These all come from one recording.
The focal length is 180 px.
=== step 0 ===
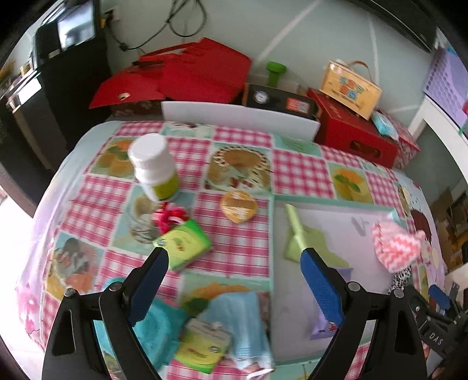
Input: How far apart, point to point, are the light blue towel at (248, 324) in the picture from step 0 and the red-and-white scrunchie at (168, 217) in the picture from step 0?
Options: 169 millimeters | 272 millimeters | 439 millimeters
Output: 169 millimeters
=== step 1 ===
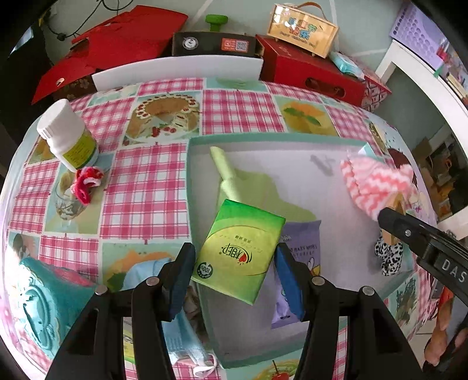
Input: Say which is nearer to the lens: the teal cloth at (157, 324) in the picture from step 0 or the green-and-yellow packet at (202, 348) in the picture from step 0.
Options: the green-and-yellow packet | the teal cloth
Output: the teal cloth
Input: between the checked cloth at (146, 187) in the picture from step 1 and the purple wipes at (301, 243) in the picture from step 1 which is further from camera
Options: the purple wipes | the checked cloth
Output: the checked cloth
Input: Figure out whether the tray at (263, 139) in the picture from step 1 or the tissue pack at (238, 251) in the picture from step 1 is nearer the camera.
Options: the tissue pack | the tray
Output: the tissue pack
